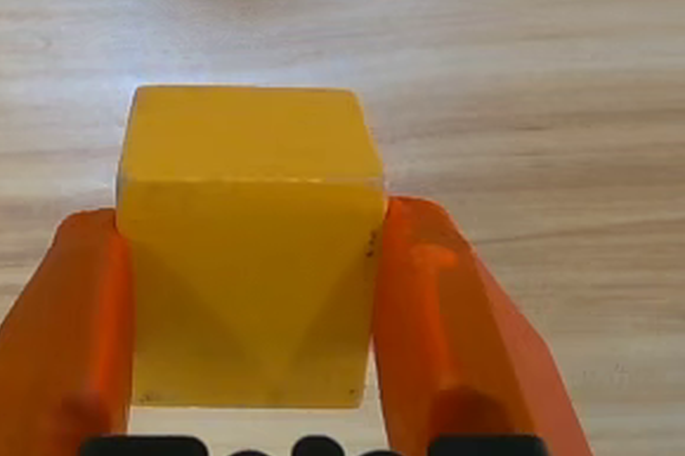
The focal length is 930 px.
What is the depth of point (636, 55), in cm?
26.7
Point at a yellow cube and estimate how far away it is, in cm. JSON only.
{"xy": [251, 192], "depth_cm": 13.2}
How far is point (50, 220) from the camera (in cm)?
28.9
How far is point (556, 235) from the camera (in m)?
0.29
